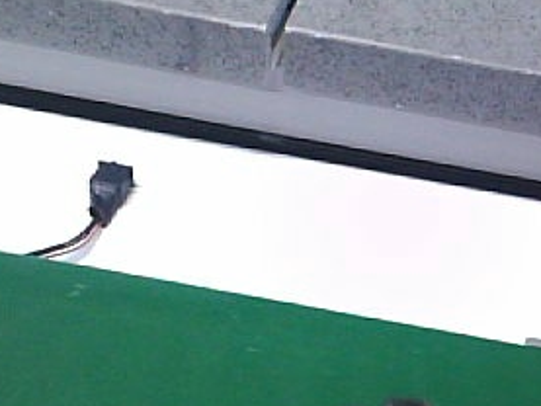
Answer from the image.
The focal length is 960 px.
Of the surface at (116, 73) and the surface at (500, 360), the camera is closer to the surface at (500, 360).
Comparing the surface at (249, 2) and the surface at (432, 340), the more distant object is the surface at (249, 2).
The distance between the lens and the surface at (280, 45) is 54 centimetres.
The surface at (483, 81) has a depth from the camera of 52 centimetres.
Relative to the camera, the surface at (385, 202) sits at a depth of 57 centimetres.
